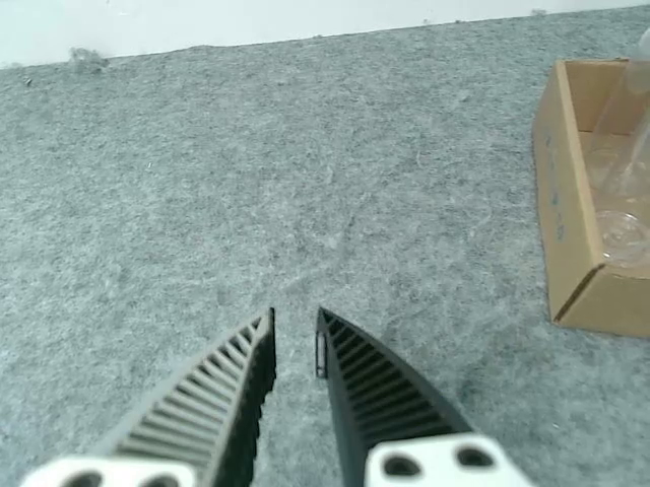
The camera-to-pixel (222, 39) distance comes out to 19.0 inches.
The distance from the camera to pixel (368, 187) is 12.3 inches.
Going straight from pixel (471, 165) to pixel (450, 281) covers 4.0 inches.
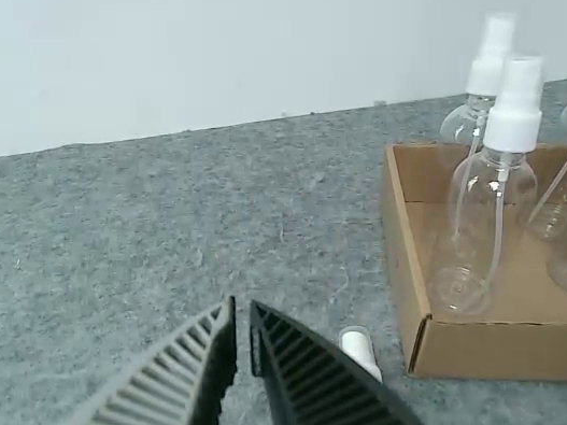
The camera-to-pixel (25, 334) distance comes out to 10.6 inches.
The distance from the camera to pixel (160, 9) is 15.0 inches.
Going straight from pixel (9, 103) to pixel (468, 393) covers 15.7 inches.
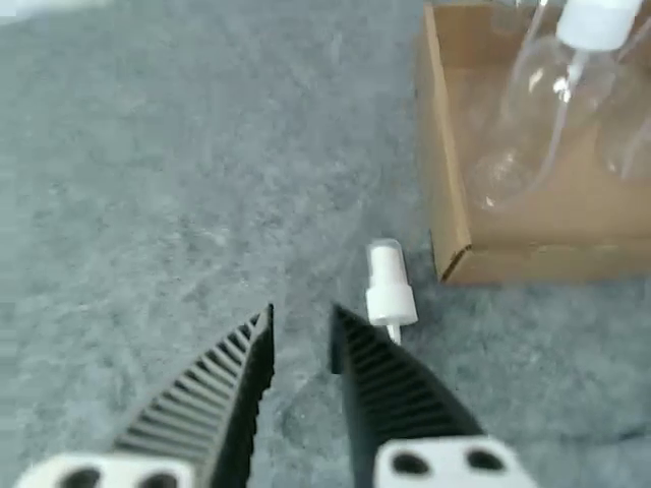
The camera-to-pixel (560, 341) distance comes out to 8.2 inches.
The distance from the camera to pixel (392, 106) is 10.2 inches.
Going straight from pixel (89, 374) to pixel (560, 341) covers 8.8 inches.
